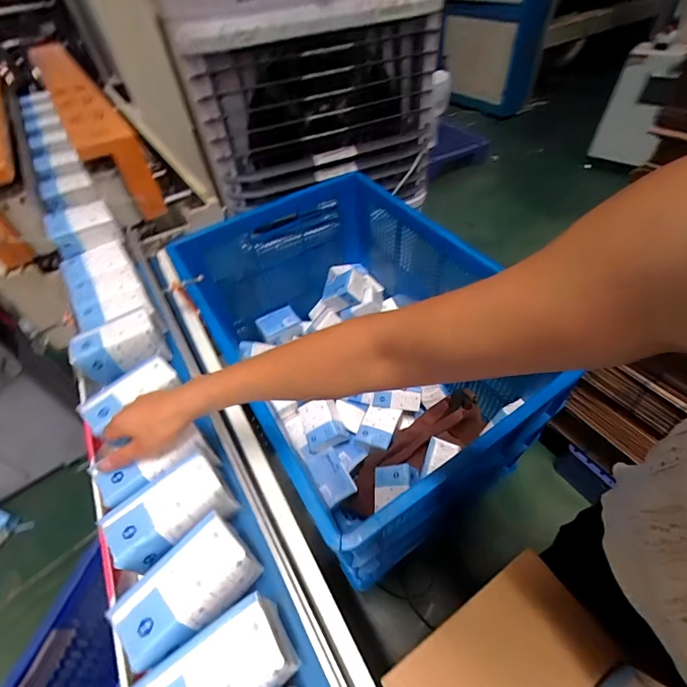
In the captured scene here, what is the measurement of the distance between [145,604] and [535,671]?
0.410m

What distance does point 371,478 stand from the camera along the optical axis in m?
0.876

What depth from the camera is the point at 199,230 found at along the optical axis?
0.890 meters

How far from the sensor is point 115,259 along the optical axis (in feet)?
2.360

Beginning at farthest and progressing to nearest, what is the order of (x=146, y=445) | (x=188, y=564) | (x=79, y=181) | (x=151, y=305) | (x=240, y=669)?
1. (x=79, y=181)
2. (x=151, y=305)
3. (x=146, y=445)
4. (x=188, y=564)
5. (x=240, y=669)

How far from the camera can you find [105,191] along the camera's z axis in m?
0.765

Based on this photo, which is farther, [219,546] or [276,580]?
[276,580]

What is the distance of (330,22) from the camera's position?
70.0 centimetres

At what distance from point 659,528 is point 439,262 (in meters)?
0.644

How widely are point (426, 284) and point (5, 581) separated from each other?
1.556 metres

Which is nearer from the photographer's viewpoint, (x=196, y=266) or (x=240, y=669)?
(x=240, y=669)

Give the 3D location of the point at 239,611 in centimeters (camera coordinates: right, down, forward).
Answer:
(-9.4, 24.0, 33.4)

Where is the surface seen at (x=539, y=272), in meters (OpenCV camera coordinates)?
(0.117, -0.042, 0.223)

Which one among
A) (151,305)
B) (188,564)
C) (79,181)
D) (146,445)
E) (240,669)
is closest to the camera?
(240,669)

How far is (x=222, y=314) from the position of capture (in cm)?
107.7

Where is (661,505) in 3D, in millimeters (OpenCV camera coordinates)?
(268, 137, 314)

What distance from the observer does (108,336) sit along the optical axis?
0.567 metres

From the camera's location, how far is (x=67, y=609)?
33.60 inches

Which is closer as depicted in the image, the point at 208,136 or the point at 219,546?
the point at 219,546

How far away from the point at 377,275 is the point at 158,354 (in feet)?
2.488

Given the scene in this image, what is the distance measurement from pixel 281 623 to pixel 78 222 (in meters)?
0.750

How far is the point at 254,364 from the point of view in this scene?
380mm

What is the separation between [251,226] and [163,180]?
52.5 centimetres
